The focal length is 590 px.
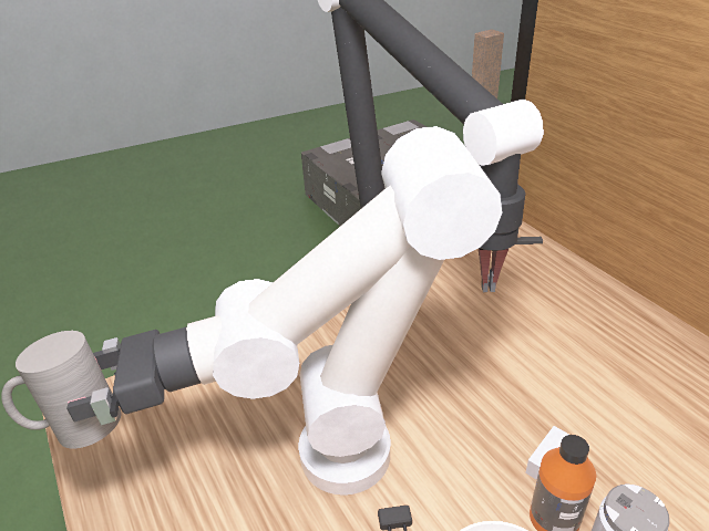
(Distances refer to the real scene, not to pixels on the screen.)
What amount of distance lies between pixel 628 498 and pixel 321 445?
1.154 feet

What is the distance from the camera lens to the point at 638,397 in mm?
889

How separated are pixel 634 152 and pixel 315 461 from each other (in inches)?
28.09

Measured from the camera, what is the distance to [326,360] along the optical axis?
0.751 m

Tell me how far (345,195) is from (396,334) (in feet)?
5.419

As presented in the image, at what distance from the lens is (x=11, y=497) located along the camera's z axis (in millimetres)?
1488

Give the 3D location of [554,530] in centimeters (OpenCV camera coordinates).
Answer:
(23.8, 31.6, 70.8)

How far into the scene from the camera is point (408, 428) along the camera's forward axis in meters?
0.862

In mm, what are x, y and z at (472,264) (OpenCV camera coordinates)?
(232, -1, 1171)

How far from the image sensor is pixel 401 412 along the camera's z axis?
88.7 cm

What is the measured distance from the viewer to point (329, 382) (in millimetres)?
712

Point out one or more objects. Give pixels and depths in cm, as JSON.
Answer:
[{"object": "plug", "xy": [394, 518], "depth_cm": 73.6}, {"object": "bottle", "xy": [563, 487], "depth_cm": 66.1}, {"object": "mug", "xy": [58, 384], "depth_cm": 62.7}]

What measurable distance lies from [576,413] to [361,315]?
0.417 m

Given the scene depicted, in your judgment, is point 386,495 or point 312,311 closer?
point 312,311

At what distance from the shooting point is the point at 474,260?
3.878 ft

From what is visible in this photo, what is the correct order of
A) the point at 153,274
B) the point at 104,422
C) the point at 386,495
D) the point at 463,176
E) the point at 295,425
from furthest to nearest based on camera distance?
the point at 153,274, the point at 295,425, the point at 386,495, the point at 104,422, the point at 463,176

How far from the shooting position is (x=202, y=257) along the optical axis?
7.519ft

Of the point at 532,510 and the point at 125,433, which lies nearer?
the point at 532,510
